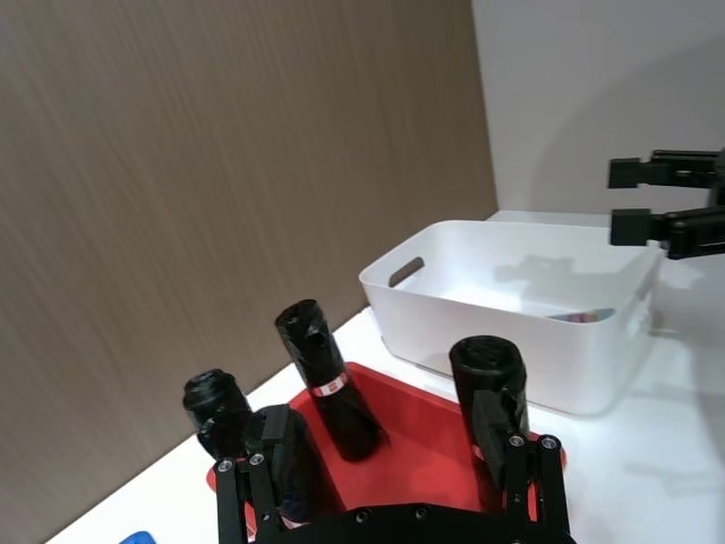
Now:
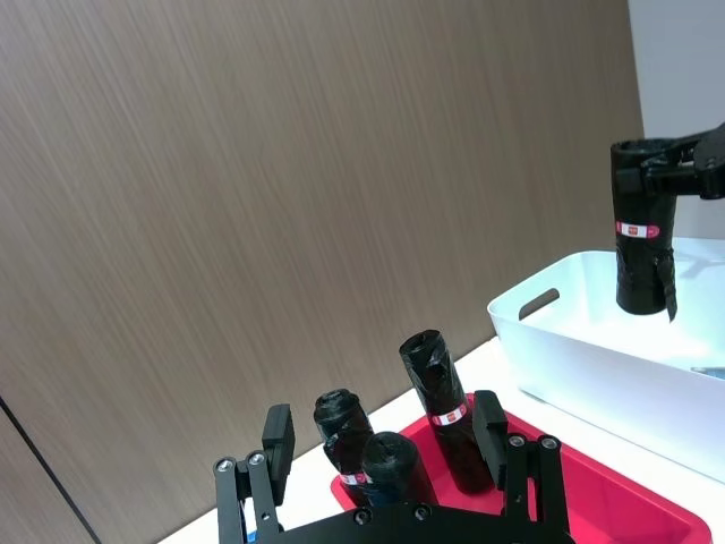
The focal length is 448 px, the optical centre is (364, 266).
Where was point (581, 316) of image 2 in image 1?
[444, 281]
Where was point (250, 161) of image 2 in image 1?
[85, 115]
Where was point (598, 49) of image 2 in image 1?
[451, 30]
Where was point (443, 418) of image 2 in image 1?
[324, 389]
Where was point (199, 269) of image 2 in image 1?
[21, 245]
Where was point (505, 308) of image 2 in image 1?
[376, 277]
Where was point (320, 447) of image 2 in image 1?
[193, 436]
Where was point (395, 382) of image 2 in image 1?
[269, 361]
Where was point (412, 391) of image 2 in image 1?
[291, 366]
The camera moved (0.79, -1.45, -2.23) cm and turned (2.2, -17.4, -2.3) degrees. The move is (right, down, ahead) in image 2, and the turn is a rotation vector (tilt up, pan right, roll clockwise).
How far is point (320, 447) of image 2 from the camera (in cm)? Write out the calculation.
Match in image 1: (193, 436)
Lens distortion: small
Corrected for the turn = (193, 436) rotated by (-2.2, 17.4, 2.3) degrees = (329, 440)
Shift in x = 329 - 320 = 9 px, too small to triangulate
Depth ~ 59.0 cm
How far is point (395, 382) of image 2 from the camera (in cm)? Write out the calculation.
Match in image 1: (269, 361)
Lens distortion: small
Corrected for the turn = (269, 361) rotated by (-2.2, 17.4, 2.3) degrees = (402, 376)
Shift in x = 402 - 395 = 7 px, too small to triangulate
Depth ~ 63.4 cm
